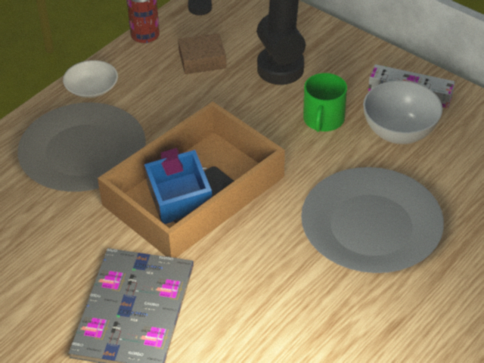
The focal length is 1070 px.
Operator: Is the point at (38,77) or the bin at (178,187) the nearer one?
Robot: bin at (178,187)
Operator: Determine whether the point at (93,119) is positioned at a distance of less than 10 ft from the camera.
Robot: Yes.
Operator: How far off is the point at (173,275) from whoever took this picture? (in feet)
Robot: 6.3
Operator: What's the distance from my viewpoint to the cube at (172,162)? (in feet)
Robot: 6.6
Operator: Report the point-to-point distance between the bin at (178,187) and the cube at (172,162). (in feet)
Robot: 0.2
